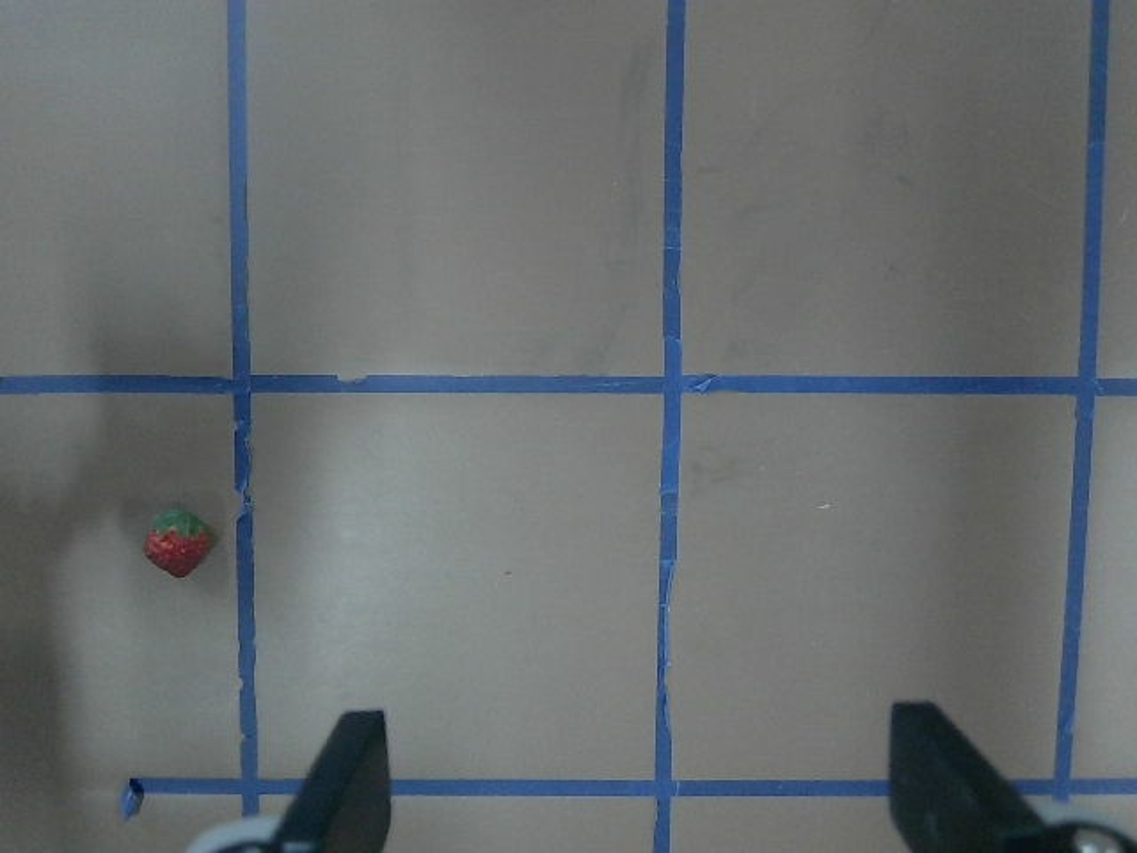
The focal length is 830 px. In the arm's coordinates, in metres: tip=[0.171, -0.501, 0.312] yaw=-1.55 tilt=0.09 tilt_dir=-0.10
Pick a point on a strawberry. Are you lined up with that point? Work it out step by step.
Strawberry: at (180, 541)
Where the gripper would land: (593, 524)
Gap right in the picture: about -0.223 m
Gap up in the picture: about 0.000 m
Picture right, in the arm's axes = (cos(yaw), sin(yaw)) = (cos(-1.55), sin(-1.55)) = (0.021, -1.000)
Picture up, in the arm's axes = (-sin(yaw), cos(yaw)) = (1.000, 0.021)
Move = gap right * picture right + gap up * picture up = -0.223 * (0.021, -1.000) + 0.000 * (1.000, 0.021) = (-0.005, 0.223) m
New position = tip + move = (0.171, -0.501) + (-0.005, 0.223) = (0.166, -0.278) m
Length of the move = sqrt((-0.005)^2 + 0.223^2) = 0.223 m
Lined up (within 0.02 m)? 0.223 >= 0.02, so no
